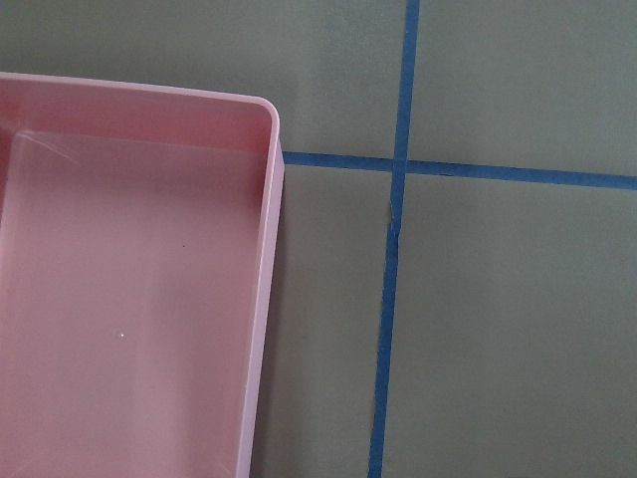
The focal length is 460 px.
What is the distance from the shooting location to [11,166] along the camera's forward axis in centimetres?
37.4

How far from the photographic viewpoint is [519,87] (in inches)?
14.25

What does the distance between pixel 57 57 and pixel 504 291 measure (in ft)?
1.337

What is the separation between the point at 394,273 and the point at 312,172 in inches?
4.05

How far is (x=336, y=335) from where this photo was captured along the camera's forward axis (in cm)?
36.1

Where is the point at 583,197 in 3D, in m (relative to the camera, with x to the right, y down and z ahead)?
(0.205, -0.031, 0.356)

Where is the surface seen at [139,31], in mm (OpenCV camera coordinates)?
(-148, -169, 377)

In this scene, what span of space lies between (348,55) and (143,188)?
0.644 ft

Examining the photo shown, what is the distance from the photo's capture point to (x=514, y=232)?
1.174ft

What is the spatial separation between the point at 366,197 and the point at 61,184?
0.810 feet

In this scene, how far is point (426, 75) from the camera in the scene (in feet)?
1.200

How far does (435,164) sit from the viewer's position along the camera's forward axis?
36.3 centimetres

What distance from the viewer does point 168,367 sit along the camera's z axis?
36.3 centimetres

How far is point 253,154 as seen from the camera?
36.5 centimetres

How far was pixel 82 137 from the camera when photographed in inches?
14.69

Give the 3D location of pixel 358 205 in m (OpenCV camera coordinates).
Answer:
(0.031, -0.025, 0.364)

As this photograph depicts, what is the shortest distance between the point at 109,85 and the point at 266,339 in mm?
210

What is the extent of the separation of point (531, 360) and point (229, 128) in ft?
0.933
